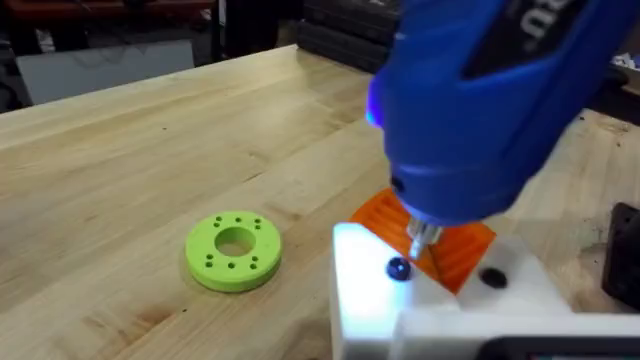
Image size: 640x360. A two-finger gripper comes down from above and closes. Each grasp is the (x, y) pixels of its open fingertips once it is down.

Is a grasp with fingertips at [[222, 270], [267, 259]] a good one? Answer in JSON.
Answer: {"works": false, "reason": "too_narrow"}

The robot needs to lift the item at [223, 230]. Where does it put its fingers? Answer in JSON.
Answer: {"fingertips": [[235, 254], [290, 252]]}

